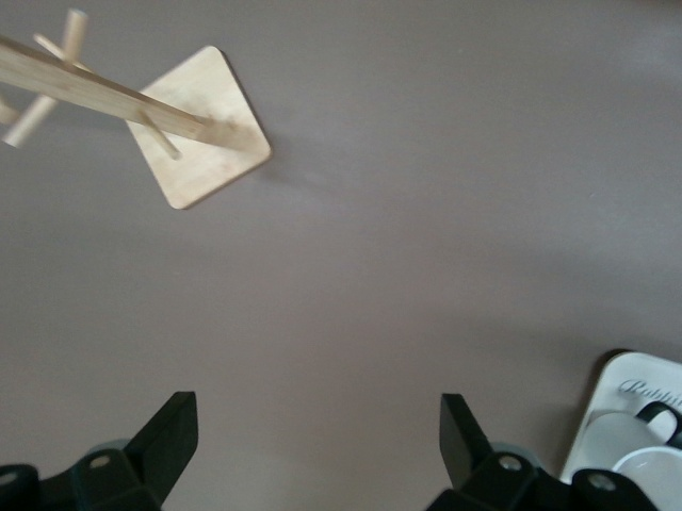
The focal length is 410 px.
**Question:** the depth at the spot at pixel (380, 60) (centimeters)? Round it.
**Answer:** 51 cm.

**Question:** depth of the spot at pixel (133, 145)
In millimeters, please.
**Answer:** 573 mm.

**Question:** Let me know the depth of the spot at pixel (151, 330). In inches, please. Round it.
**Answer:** 24 in.

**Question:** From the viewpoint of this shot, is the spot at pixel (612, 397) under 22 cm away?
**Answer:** No.

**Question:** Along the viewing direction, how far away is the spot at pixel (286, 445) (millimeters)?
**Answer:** 588 mm.

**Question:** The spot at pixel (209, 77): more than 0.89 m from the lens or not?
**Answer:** No.

